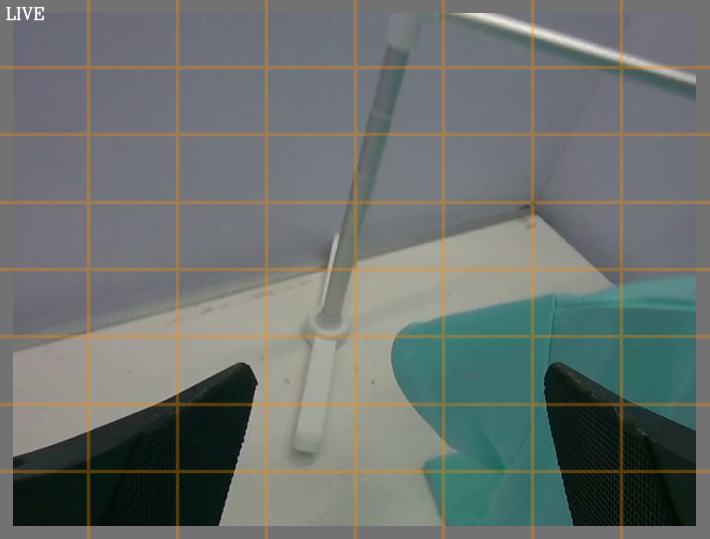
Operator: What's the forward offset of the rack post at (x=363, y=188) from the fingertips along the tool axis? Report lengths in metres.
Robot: 0.347
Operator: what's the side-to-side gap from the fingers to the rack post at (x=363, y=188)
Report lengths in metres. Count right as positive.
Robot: -0.047
